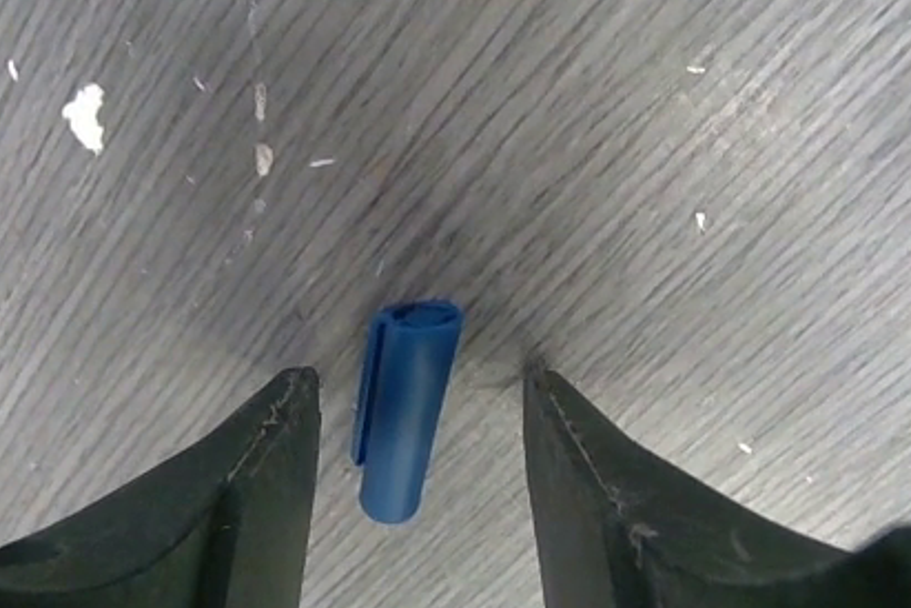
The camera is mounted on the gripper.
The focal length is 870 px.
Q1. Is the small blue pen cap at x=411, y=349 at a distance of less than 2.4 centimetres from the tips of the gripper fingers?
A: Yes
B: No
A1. A

